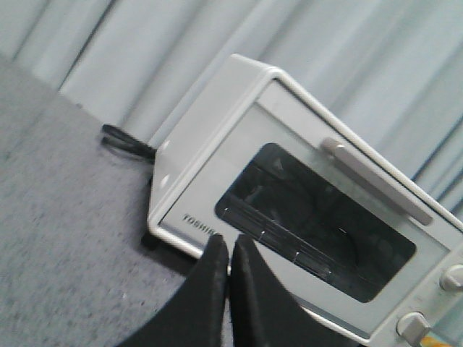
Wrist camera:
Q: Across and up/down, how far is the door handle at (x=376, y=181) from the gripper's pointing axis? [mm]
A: right by 147 millimetres, down by 73 millimetres
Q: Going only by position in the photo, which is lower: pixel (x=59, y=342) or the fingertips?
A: pixel (x=59, y=342)
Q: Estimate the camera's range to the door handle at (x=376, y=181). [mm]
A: about 355 millimetres
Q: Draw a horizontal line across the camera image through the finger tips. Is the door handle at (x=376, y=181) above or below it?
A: above
